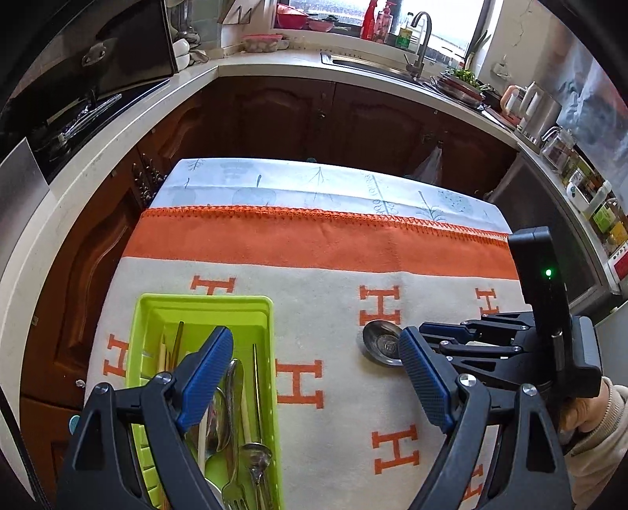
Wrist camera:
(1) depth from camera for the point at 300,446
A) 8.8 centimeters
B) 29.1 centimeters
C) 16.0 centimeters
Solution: C
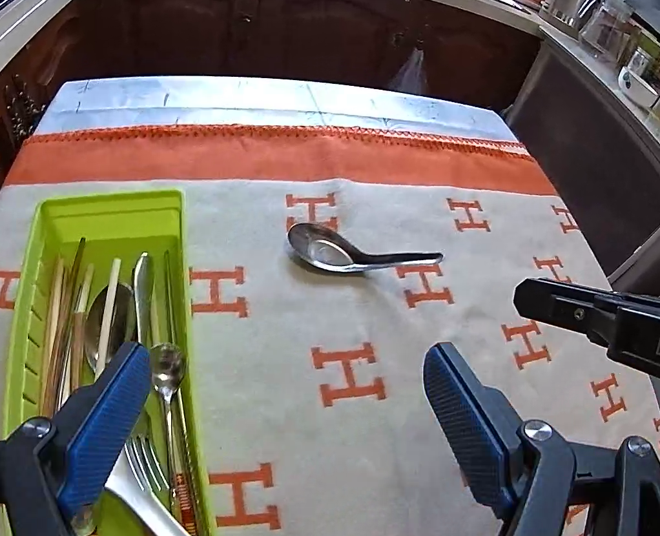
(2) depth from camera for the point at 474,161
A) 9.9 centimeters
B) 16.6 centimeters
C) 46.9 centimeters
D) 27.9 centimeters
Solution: C
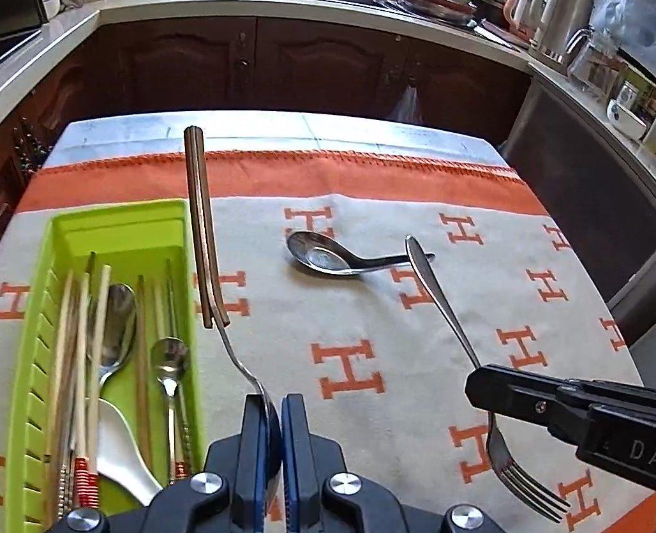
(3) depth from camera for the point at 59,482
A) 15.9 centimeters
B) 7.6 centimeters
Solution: A
